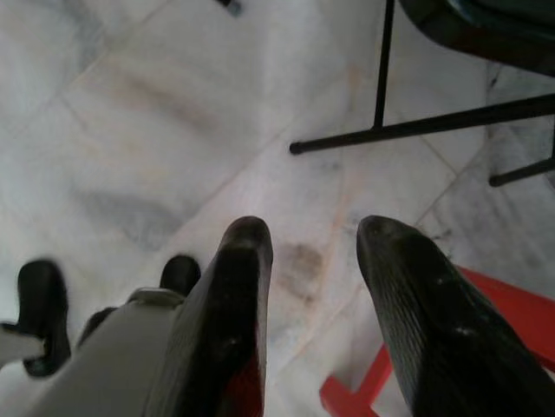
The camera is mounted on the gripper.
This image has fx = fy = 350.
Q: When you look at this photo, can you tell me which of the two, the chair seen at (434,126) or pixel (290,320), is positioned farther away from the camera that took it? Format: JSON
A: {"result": "pixel (290,320)"}
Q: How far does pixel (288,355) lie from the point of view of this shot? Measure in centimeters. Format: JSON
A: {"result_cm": 67}
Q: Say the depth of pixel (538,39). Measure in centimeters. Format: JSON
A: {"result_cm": 25}
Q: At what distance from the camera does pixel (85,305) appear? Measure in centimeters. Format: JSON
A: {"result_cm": 62}
